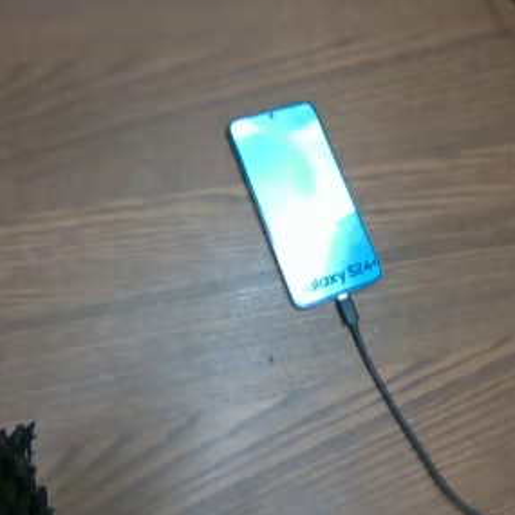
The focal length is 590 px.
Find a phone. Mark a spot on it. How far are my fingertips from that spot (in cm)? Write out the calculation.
Where the fingertips would meet: at (311, 476), depth ≈ 9.5 cm
Phone: at (309, 219), depth ≈ 45.6 cm
Ahead = object depth - fingertip depth = 45.6 - 9.5 = 36.1 cm
Right of the fingertips ≈ -0.5 cm
Down from the fingertips ≈ -7.2 cm
Straight-line distance = √(ahead² + right² + down²) = √(36.1² + (-0.5)² + (-7.2)²) = 36.8 cm
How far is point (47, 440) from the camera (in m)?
0.384
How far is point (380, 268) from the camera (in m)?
0.459
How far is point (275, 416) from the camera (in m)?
0.421
